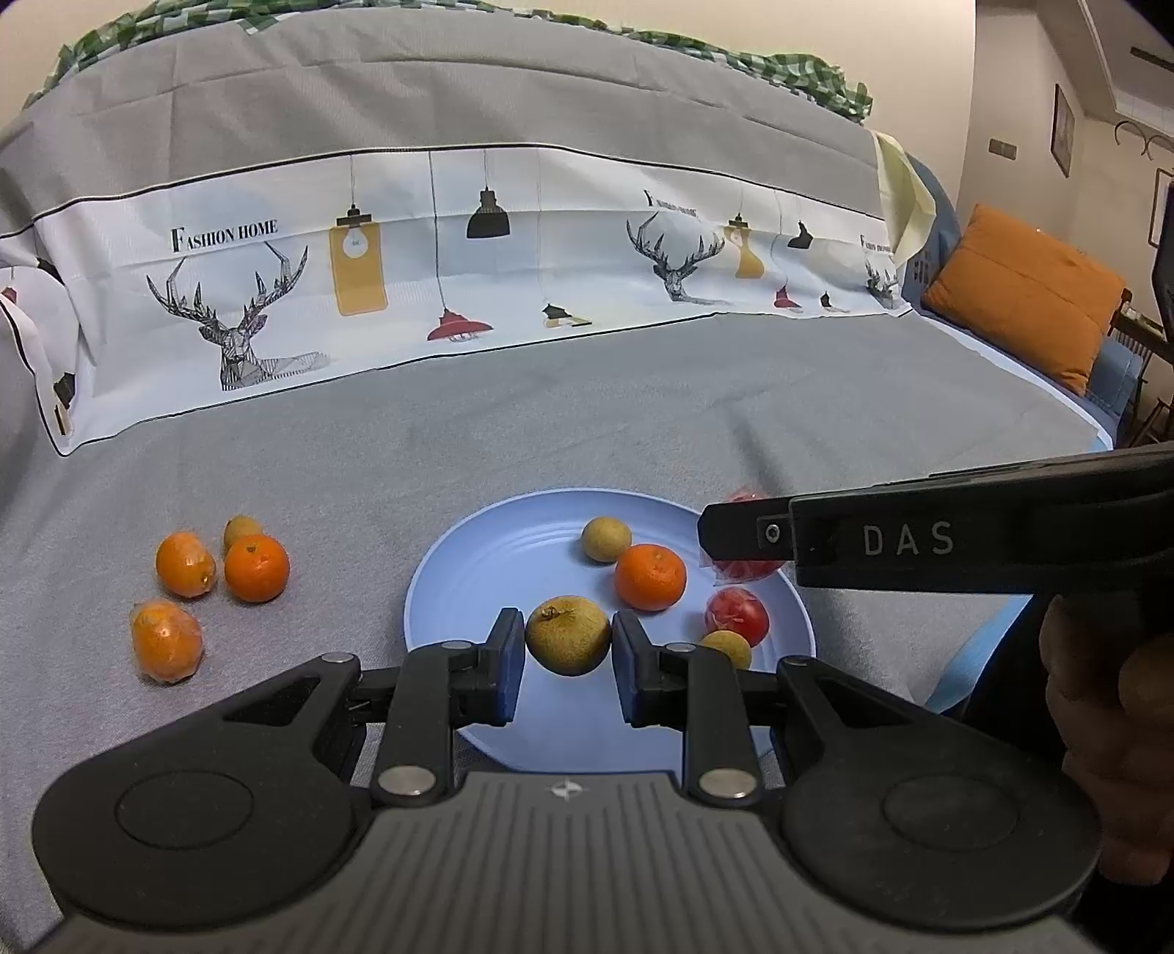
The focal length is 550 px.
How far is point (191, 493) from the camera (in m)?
0.322
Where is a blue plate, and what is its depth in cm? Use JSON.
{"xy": [483, 557], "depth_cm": 29.7}
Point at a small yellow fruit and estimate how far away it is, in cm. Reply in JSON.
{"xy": [241, 528], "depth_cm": 27.4}
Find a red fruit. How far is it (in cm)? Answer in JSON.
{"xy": [737, 615], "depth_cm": 25.5}
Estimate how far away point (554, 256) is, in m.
0.678
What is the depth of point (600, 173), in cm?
65.6
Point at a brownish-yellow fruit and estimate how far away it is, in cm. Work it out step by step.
Location: (566, 635)
Opposite edges: (568, 595), (568, 676)
Span in the image = 676 - 595 = 81 px
Real span ≈ 2.2 cm
Depth = focal length · real span / span in the image = 550 · 2.2 / 81 = 14.9 cm
